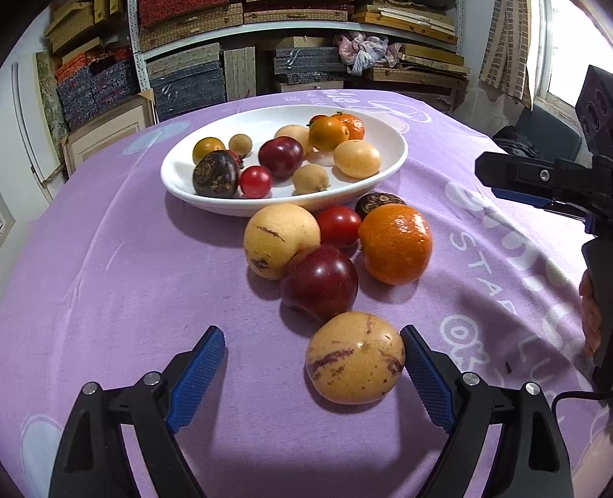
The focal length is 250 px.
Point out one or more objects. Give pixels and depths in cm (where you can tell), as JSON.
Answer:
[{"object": "mandarin", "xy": [394, 243], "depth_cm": 12.3}, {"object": "dark plum", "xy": [320, 281], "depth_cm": 11.5}, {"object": "mangosteen", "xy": [376, 201]}, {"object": "streaked pepino melon", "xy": [354, 356], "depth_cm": 8.9}, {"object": "purple tablecloth", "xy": [110, 269], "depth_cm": 16.9}, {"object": "red tomato", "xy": [338, 226], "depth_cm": 15.5}]

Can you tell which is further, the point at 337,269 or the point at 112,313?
the point at 112,313

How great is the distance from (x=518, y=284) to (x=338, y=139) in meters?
0.209

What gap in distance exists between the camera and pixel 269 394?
0.354ft

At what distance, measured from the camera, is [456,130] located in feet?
1.276

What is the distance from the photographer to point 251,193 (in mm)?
190

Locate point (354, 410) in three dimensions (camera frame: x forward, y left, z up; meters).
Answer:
(0.100, -0.023, -0.079)

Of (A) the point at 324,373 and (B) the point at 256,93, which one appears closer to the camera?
(A) the point at 324,373

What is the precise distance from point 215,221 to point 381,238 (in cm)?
14.1

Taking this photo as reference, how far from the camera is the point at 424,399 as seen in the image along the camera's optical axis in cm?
7.5

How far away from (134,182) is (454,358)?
0.403m

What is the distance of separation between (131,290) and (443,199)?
0.292 meters

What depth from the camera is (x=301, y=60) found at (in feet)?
3.341

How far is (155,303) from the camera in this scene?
0.146 m

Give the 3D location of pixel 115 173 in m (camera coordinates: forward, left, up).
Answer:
(0.319, 0.334, 0.138)

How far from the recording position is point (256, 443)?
3.52 inches

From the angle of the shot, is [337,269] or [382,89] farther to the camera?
[382,89]

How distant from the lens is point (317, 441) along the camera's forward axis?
0.296 feet
